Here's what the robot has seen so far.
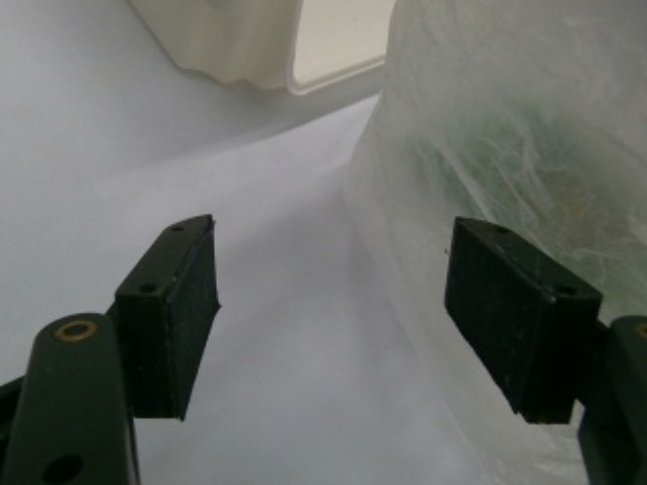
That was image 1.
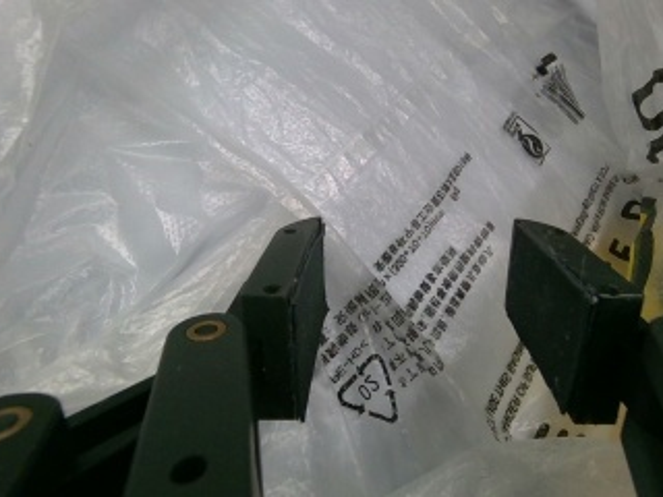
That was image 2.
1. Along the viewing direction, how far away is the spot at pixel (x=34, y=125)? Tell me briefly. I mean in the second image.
114 millimeters or so.
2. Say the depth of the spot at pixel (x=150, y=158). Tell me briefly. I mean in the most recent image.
Approximately 121 millimeters.
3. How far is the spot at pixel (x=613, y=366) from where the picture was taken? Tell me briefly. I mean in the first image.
69 millimeters from the camera.
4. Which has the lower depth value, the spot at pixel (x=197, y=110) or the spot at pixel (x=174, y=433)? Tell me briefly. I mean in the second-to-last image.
The spot at pixel (x=174, y=433) is nearer.
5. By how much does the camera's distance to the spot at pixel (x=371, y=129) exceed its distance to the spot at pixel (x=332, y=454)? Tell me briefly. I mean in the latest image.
About 35 millimeters further away.
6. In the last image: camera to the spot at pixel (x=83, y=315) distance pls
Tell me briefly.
That's 105 millimeters.
